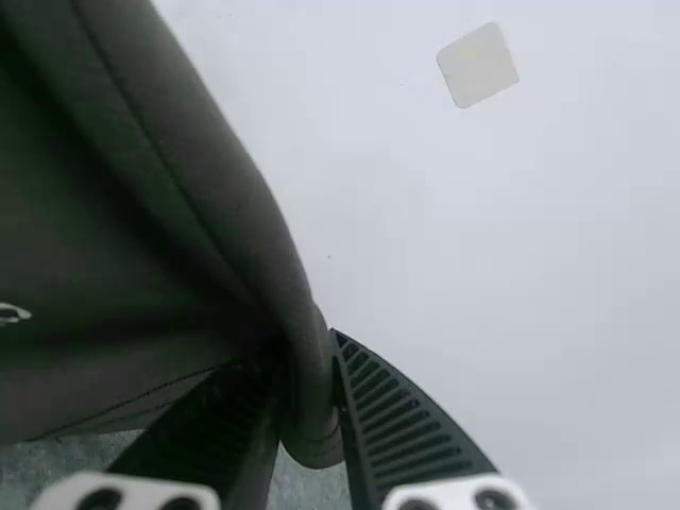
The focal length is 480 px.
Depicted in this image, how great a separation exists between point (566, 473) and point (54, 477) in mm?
586

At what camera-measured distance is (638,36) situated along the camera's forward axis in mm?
414

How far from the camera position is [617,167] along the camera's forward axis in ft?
1.510

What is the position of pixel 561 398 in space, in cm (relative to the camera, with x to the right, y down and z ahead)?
(25.5, 17.4, 58.2)

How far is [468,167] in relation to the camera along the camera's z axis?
0.482 m

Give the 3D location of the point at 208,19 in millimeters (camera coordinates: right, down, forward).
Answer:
(-138, -230, 468)

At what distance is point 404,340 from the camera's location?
1.910 feet

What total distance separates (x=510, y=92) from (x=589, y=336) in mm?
286

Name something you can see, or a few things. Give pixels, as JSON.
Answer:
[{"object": "shirt", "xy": [106, 243]}]

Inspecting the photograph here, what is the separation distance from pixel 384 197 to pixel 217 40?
227mm

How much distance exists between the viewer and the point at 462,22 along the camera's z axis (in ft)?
1.414

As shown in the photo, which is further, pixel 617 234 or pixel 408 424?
pixel 617 234

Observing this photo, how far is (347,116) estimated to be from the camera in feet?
1.566

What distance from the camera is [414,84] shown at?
18.03 inches

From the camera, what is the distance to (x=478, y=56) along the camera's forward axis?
0.439 m

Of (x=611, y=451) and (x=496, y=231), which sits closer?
(x=496, y=231)

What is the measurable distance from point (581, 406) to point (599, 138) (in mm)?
322
